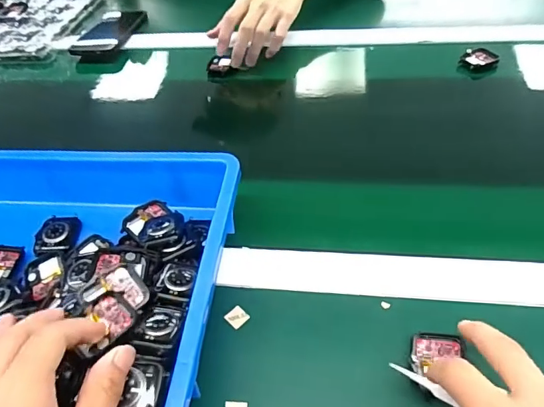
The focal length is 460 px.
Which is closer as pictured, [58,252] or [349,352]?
[349,352]

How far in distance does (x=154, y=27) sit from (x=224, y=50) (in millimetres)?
545

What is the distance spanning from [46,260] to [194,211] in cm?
13.7

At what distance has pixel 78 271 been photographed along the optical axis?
0.36 meters

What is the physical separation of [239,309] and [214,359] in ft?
0.15

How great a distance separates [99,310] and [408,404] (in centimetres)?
21.7

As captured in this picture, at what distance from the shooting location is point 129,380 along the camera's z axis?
27.0 cm

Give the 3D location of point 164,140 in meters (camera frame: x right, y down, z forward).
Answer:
(-0.401, -0.236, 1.682)

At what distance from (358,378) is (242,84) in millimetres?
474

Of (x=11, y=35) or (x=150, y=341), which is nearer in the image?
(x=150, y=341)

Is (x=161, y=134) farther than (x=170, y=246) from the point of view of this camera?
Yes

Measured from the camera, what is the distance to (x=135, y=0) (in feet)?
3.37

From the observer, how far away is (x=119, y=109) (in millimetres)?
1583

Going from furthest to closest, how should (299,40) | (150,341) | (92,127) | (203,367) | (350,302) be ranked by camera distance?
(92,127)
(299,40)
(350,302)
(203,367)
(150,341)

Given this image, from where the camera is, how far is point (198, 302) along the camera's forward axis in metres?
0.31

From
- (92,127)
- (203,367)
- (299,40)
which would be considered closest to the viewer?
(203,367)

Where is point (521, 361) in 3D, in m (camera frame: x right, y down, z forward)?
(0.146, 0.093, 0.271)

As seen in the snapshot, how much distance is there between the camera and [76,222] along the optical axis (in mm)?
436

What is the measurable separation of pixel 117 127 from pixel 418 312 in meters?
1.48

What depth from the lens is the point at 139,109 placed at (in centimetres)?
161.0

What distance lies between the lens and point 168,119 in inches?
65.18

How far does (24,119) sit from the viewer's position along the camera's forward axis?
143.5 cm

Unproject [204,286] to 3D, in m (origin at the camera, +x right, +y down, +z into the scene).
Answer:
(-0.047, 0.058, 0.316)
